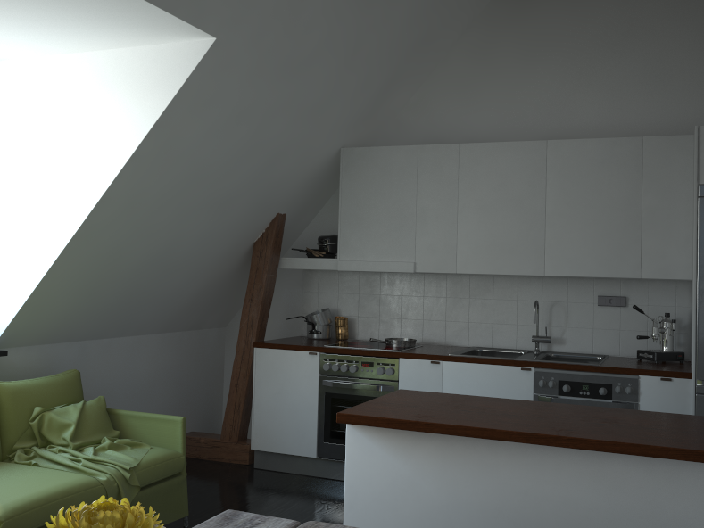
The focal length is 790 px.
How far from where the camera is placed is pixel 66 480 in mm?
3673

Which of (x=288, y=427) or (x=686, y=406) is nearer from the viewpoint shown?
(x=686, y=406)

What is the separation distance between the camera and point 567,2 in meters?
5.68

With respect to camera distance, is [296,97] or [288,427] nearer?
[296,97]

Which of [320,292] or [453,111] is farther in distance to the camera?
[320,292]

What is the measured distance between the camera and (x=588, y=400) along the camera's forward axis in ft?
15.8

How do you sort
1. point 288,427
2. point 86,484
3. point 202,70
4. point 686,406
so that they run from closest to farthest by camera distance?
point 86,484, point 202,70, point 686,406, point 288,427

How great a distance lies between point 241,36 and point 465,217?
214 cm

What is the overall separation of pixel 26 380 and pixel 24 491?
985 millimetres

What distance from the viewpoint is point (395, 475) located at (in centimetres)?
291

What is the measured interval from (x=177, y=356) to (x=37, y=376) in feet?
4.66

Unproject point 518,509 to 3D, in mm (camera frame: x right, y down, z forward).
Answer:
(571, 841, 2737)

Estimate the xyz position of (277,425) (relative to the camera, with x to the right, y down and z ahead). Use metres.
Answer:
(-0.53, 1.15, 5.66)

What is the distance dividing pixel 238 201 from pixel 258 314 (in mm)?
1005

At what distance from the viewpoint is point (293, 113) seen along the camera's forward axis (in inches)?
196

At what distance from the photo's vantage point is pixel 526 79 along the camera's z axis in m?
5.78

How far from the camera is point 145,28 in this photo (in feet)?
12.4

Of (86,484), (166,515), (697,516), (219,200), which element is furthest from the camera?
(219,200)

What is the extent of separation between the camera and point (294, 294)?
6466 millimetres

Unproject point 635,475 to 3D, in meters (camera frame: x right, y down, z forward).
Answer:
(0.92, 0.69, 2.60)

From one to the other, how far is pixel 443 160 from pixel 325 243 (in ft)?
3.81

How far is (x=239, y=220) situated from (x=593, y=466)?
11.2ft

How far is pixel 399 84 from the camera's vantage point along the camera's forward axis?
5.79 metres
